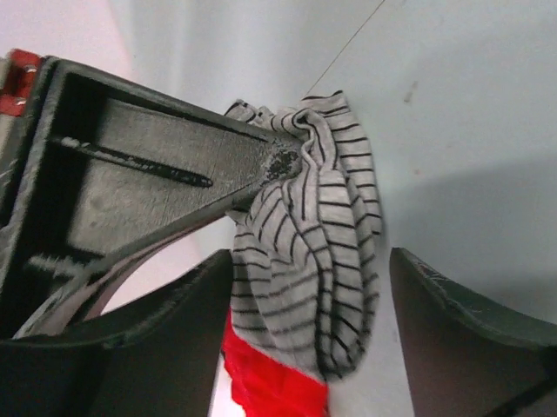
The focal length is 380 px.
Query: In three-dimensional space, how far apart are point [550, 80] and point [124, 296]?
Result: about 568mm
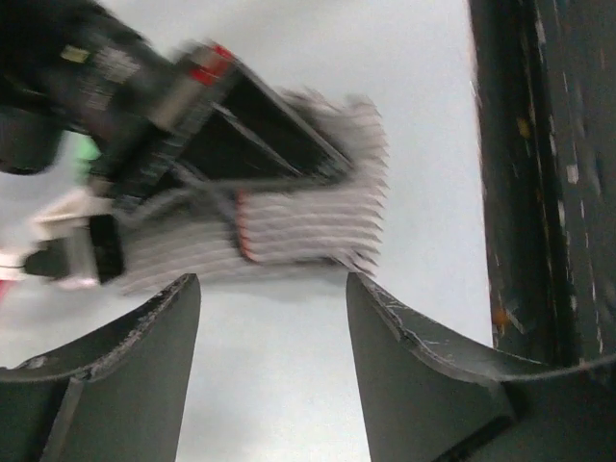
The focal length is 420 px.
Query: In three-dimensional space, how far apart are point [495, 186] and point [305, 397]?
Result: about 157mm
